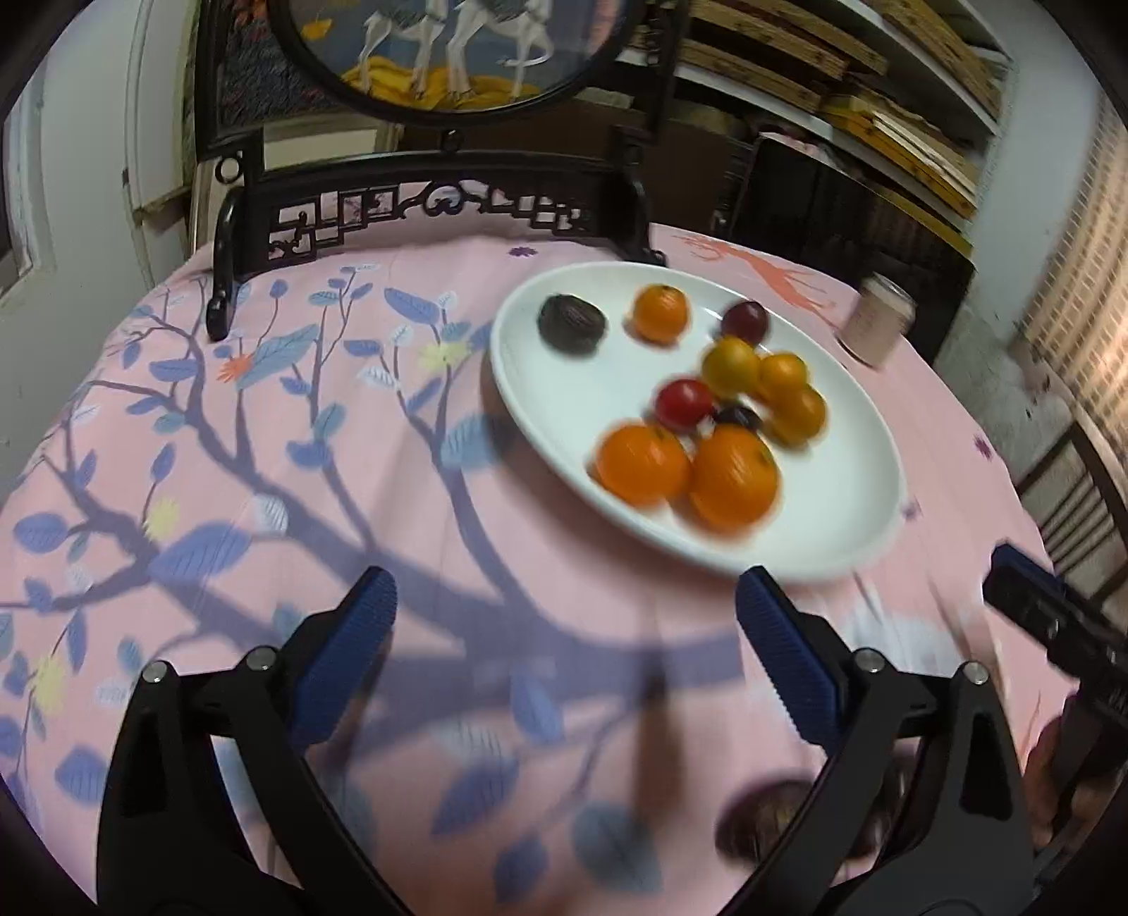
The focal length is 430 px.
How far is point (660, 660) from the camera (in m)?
0.148
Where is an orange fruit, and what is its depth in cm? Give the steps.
Position in the image: (640, 462)
Edge pixels: (605, 438), (683, 490)
Size in pixels = √((683 − 605)² + (490 − 438)²) = 94 px
True size ≈ 3.9 cm
Depth = focal length × true size ÷ size in pixels = 430 × 3.9 ÷ 94 = 17.8 cm
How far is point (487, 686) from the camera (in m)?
0.128
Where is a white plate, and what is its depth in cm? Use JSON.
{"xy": [840, 500], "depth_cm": 21.5}
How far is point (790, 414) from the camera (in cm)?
22.7
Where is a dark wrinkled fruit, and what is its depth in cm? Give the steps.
Position in the image: (569, 323)
Edge pixels: (540, 311), (600, 339)
Size in pixels = √((600 − 540)² + (339 − 311)²) = 66 px
True size ≈ 3.9 cm
Depth = focal length × true size ÷ size in pixels = 430 × 3.9 ÷ 66 = 25.4 cm
